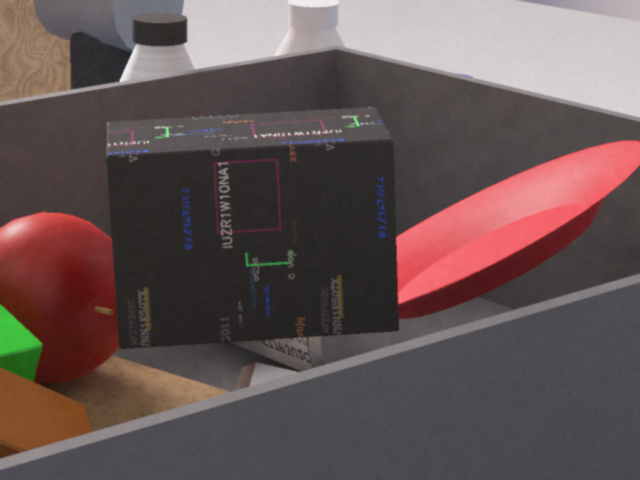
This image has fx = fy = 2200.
[INFO] distance from camera to the box near (253, 227): 0.886 meters
[INFO] Euclidean the box near (253, 227)–point (326, 18): 0.422 meters
[INFO] camera depth of point (136, 174): 0.876 meters
[INFO] Euclidean distance point (426, 50) to the plate near (506, 228): 4.960 meters
